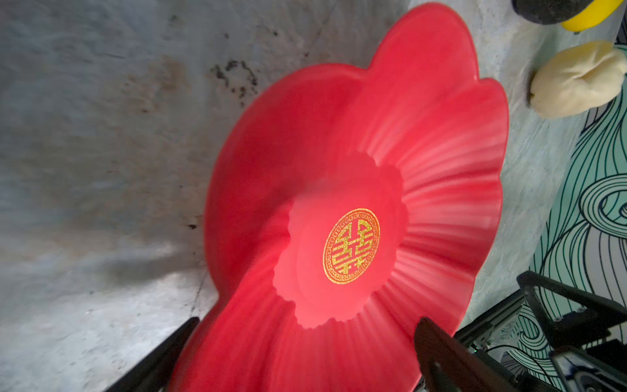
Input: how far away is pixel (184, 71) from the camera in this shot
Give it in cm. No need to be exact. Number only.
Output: 10
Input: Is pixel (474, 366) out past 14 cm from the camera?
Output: no
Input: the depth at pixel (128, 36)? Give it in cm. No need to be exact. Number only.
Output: 8
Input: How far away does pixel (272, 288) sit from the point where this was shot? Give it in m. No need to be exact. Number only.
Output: 0.14
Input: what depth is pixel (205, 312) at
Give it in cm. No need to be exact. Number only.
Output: 13
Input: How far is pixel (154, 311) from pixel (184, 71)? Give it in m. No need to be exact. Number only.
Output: 0.11
